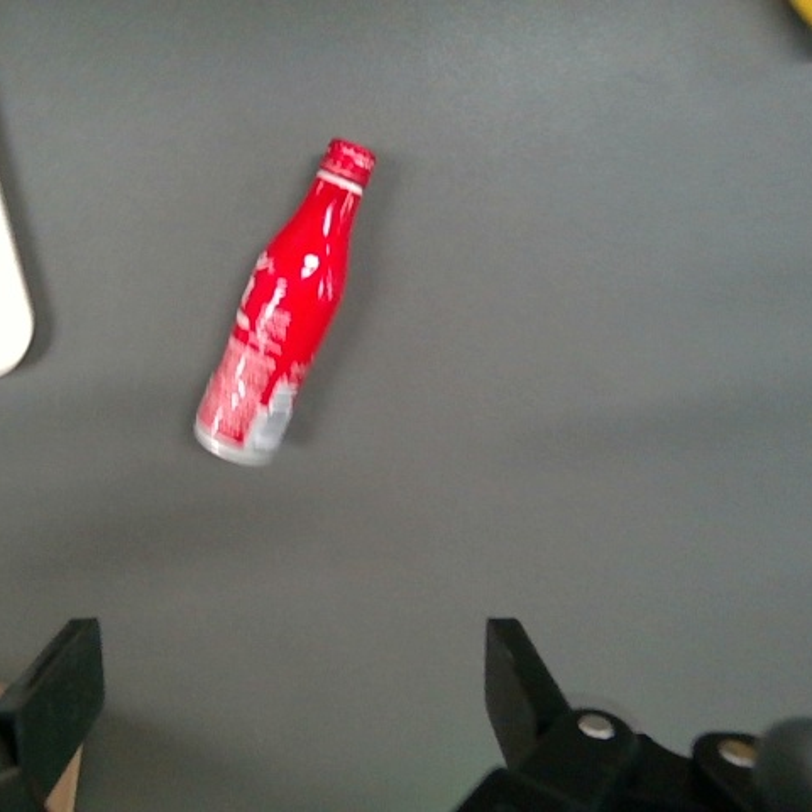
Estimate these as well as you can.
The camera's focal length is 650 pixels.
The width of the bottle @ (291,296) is 5.0cm.
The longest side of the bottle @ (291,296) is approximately 18.6cm.
